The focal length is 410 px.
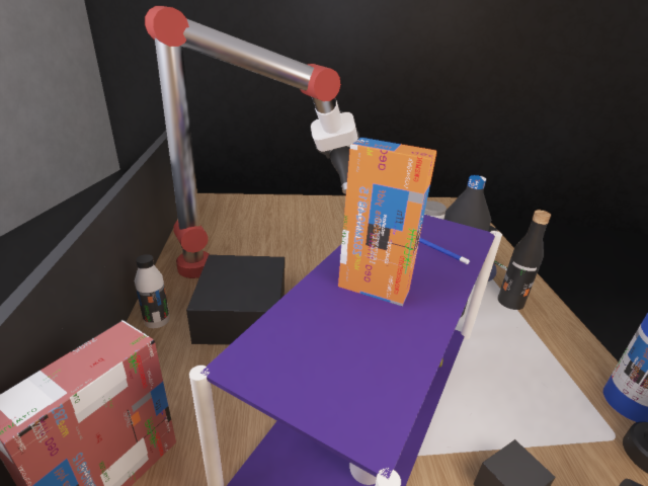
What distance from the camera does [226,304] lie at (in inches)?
30.09

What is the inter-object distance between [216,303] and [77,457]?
1.110 feet

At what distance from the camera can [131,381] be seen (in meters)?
0.496

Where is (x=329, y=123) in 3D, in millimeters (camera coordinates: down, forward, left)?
(-269, 915, -12)

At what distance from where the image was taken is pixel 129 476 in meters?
0.547

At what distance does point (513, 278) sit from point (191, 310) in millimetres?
680

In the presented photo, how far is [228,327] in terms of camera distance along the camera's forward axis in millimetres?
770

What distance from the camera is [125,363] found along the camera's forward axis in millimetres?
480

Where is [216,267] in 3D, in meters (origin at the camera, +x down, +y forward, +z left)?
(0.053, 0.865, 0.229)

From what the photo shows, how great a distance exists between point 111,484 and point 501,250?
1.049 m

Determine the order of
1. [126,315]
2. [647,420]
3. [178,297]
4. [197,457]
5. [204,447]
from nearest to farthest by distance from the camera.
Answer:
[204,447]
[197,457]
[647,420]
[126,315]
[178,297]

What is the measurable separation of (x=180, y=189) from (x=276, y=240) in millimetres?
342

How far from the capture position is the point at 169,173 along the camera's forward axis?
44.63 inches

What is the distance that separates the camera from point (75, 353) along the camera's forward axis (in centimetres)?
48.2

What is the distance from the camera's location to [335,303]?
1.752 feet

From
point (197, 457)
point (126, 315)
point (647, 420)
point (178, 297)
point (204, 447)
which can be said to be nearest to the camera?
point (204, 447)

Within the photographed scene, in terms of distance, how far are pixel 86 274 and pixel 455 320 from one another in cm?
57.5

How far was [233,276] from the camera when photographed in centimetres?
84.0

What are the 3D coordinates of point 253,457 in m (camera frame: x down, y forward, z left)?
(0.312, 0.594, 0.103)

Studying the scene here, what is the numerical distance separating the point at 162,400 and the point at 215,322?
21.6 centimetres

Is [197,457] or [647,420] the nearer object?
[197,457]

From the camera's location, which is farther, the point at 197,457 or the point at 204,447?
the point at 197,457
